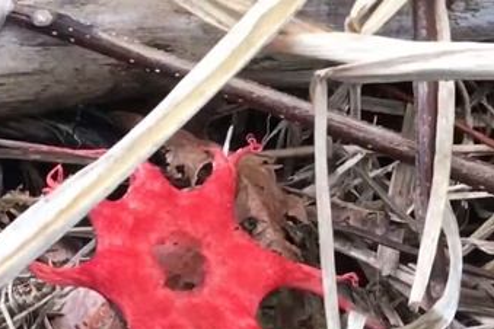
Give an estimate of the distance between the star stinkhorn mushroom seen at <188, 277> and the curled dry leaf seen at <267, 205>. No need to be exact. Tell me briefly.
I'd say 3 cm.

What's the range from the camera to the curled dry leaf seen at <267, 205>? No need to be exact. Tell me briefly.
Looks like 45 cm.

